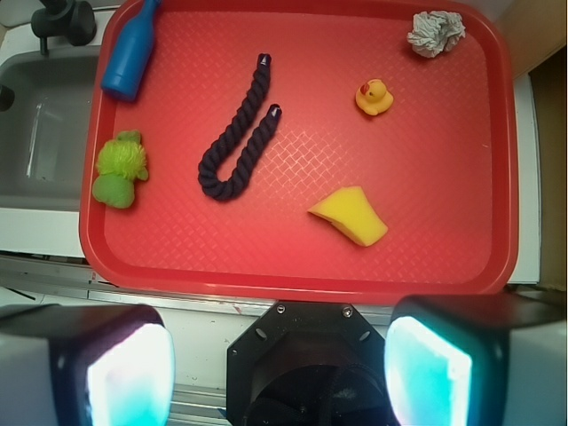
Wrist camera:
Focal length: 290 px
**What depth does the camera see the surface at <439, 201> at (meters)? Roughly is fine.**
0.29 m

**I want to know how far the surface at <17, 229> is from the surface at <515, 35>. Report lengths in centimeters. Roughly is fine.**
58 cm

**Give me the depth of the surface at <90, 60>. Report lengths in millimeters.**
334 mm

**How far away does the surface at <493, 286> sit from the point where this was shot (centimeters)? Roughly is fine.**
27 cm

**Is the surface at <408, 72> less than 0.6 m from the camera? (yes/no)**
yes

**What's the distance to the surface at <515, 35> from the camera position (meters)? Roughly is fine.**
0.26 m

